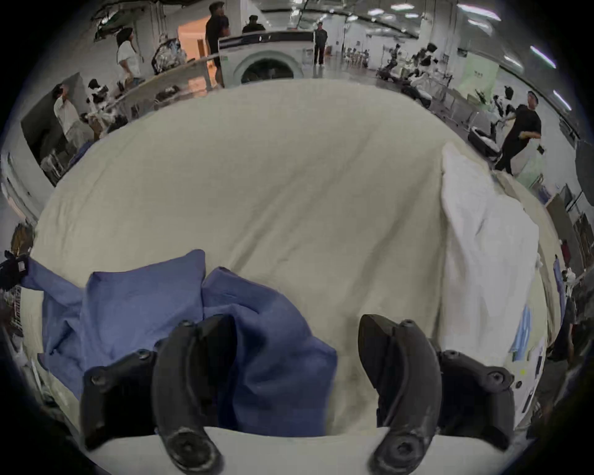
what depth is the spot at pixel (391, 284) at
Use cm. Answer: Around 13.4 centimetres.
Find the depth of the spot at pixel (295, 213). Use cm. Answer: Around 17.0 centimetres.
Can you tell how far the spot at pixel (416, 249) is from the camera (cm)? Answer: Around 14.9 centimetres.
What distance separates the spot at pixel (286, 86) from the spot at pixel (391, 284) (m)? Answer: Around 0.599 metres.
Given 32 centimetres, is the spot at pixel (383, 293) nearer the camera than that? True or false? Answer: True.
